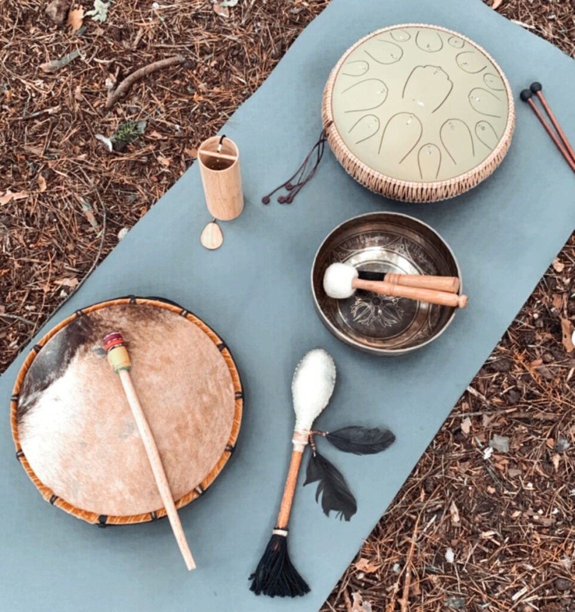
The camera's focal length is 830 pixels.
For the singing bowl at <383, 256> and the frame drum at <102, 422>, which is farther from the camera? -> The singing bowl.
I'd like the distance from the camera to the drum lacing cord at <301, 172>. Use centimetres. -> 148.2 centimetres.
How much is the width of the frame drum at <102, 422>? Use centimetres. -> 35.0 centimetres.
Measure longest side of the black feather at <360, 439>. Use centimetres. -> 11.3 centimetres.
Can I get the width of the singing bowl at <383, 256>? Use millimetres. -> 240 millimetres.
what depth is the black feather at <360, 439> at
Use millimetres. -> 1374 millimetres.
